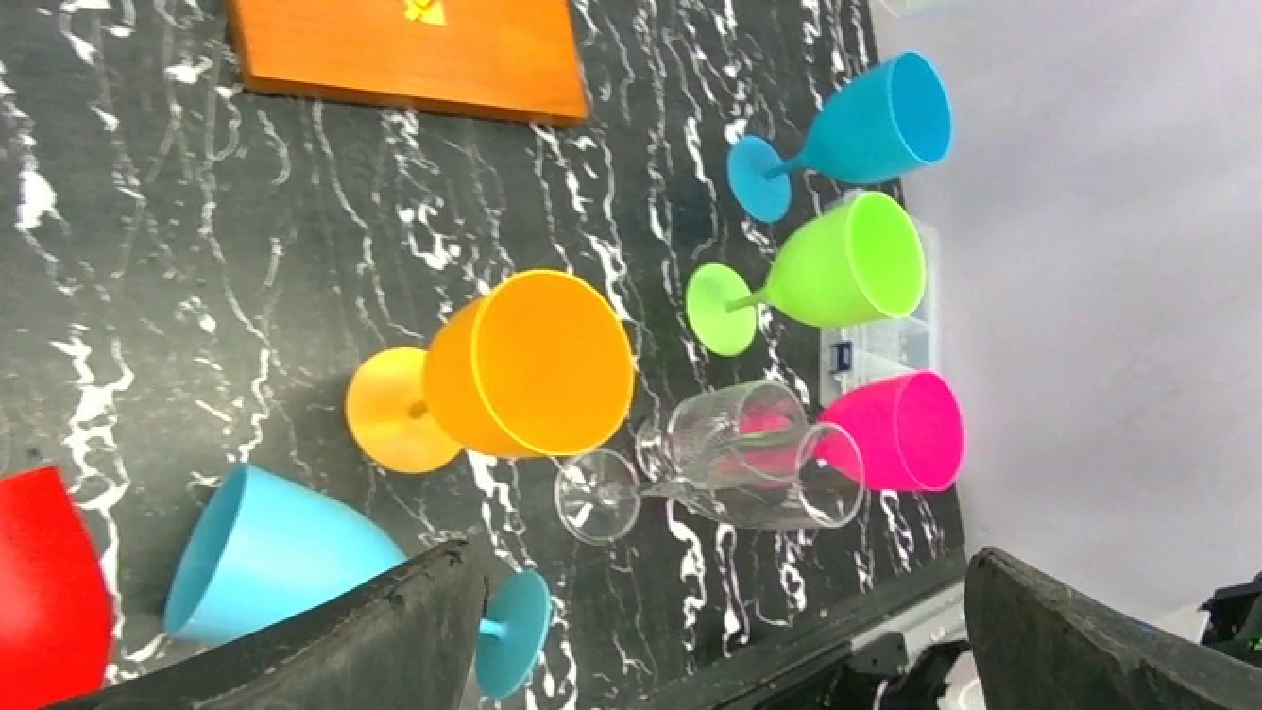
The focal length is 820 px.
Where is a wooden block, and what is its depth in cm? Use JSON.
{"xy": [473, 57], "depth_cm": 51.1}
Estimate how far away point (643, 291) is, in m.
0.613
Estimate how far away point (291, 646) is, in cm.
9.3
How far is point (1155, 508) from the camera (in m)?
0.769
